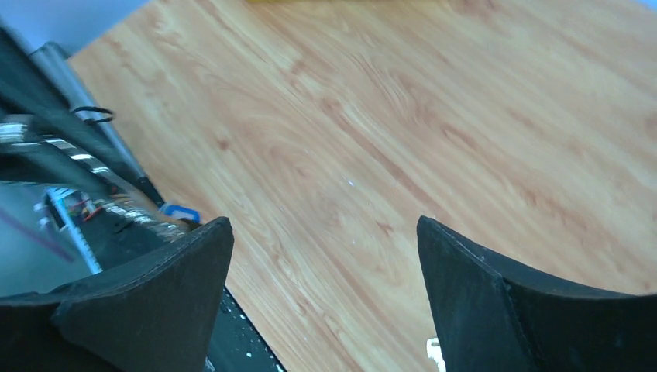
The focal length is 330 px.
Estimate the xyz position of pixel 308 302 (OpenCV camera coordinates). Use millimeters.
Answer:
(-20, 146, 408)

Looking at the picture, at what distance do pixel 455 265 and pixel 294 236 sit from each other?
0.345 meters

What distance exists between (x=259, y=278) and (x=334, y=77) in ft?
1.018

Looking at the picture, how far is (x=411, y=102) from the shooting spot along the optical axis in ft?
1.562

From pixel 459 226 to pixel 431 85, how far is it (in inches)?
8.16

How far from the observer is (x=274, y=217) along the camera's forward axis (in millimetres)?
448

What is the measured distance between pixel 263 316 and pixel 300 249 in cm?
9.3

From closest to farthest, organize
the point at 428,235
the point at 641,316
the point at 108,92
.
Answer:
the point at 641,316 → the point at 428,235 → the point at 108,92

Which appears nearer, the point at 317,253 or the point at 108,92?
the point at 317,253

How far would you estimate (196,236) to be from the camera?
0.115m

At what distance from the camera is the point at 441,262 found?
0.116 meters

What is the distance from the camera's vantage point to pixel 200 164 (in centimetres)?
48.7

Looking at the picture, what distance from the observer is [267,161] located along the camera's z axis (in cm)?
47.5

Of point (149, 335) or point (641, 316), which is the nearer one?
point (641, 316)

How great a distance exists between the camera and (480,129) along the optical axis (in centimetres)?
45.0

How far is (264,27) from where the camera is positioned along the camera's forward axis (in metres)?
0.554

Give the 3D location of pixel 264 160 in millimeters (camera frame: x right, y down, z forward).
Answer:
(-87, -34, 477)
